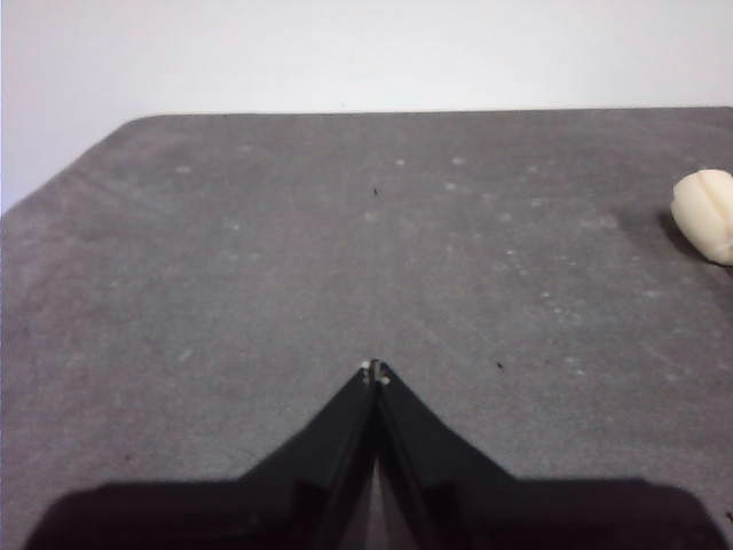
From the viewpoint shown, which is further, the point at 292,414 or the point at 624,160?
the point at 624,160

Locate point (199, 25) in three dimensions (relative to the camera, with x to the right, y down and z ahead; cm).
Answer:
(-22.3, -31.8, 66.5)

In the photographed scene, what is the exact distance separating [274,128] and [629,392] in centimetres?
54.3

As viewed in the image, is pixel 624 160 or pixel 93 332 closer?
pixel 93 332

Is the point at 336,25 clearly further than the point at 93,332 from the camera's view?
Yes

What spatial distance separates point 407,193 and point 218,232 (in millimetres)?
181

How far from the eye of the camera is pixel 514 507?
5.4cm

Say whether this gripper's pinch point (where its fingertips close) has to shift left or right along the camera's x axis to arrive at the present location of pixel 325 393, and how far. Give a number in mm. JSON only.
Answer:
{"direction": "left", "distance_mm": 27}

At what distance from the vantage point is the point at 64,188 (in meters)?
0.519

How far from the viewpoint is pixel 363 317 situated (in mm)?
338

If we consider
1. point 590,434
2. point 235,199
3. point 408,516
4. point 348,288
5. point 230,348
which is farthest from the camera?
point 235,199

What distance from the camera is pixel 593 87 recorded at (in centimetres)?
70.0

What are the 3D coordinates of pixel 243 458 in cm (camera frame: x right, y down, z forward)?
(-6.3, 8.7, 24.9)

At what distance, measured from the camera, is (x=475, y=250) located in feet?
1.348

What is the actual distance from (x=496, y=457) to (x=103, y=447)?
19.0 centimetres

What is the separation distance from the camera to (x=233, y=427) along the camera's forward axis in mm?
265

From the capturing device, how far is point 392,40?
0.672 meters

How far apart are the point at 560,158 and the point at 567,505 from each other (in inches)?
22.43

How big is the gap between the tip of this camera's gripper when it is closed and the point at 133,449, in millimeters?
179

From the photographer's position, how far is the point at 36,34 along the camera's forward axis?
2.188 ft

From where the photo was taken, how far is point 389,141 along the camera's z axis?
62.9 centimetres

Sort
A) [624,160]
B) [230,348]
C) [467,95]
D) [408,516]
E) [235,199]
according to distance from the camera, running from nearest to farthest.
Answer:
[408,516] → [230,348] → [235,199] → [624,160] → [467,95]

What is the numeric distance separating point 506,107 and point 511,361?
1.672ft

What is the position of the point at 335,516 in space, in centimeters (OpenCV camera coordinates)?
(-0.6, 3.6, 7.8)

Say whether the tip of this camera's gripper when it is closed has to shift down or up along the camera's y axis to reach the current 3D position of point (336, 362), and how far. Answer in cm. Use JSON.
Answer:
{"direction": "down", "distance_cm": 2.4}

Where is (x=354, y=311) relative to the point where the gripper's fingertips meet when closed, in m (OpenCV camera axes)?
(-0.014, -0.003, 0.212)

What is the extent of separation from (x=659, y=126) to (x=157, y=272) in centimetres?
61.3
